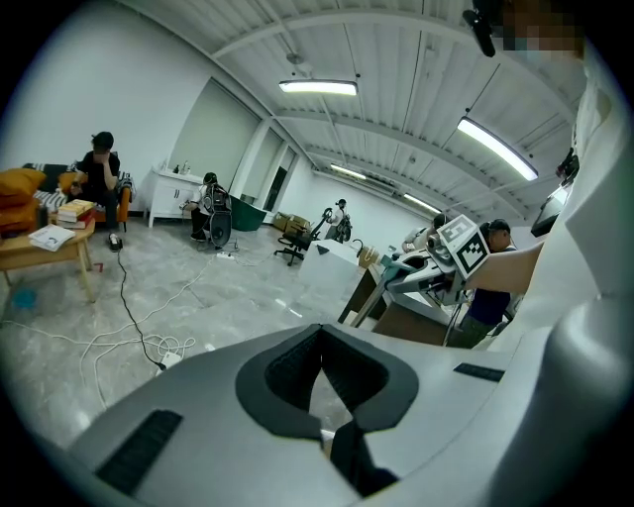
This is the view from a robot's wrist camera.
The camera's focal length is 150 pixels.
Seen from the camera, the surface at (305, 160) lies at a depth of 15.6 ft.
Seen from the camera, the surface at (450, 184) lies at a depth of 8.4 ft.
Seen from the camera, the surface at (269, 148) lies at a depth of 11.2 ft.
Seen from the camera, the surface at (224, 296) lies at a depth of 3.8 ft.
